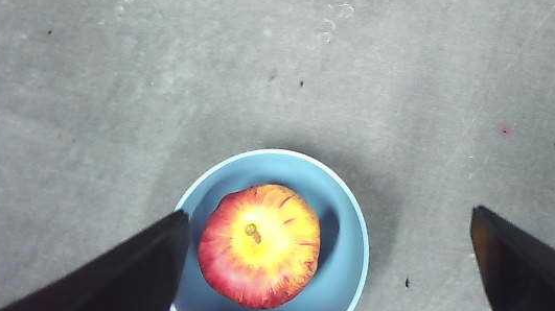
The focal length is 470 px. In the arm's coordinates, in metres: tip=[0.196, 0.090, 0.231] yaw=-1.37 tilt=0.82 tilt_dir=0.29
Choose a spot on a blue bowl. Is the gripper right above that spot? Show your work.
Blue bowl: at (348, 273)
Going straight down, the gripper lands at: (356, 282)
Error right in the image ≈ -0.005 m
Error up in the image ≈ 0.006 m
Image right, in the arm's axes = (cos(yaw), sin(yaw)) = (cos(-1.37), sin(-1.37)) = (0.199, -0.980)
Image up, in the arm's axes = (-sin(yaw), cos(yaw)) = (0.980, 0.199)
Move = error right × image right + error up × image up = -0.005 × (0.199, -0.980) + 0.006 × (0.980, 0.199) = (0.005, 0.006) m
New position = tip + move = (0.196, 0.090) + (0.005, 0.006) = (0.201, 0.096) m
Length of the move = √(0.005² + 0.006²) = 0.008 m
Lined up (within 0.02 m)? 0.008 < 0.02, so yes
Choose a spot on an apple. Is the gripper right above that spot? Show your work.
Apple: at (260, 244)
Going straight down, the gripper lands at: (356, 282)
Error right in the image ≈ -0.053 m
Error up in the image ≈ 0.019 m
Image right, in the arm's axes = (cos(yaw), sin(yaw)) = (cos(-1.37), sin(-1.37)) = (0.199, -0.980)
Image up, in the arm's axes = (-sin(yaw), cos(yaw)) = (0.980, 0.199)
Move = error right × image right + error up × image up = -0.053 × (0.199, -0.980) + 0.019 × (0.980, 0.199) = (0.008, 0.056) m
New position = tip + move = (0.196, 0.090) + (0.008, 0.056) = (0.204, 0.146) m
Length of the move = √(0.008² + 0.056²) = 0.057 m
Lined up (within 0.02 m)? 0.057 ≥ 0.02, so no
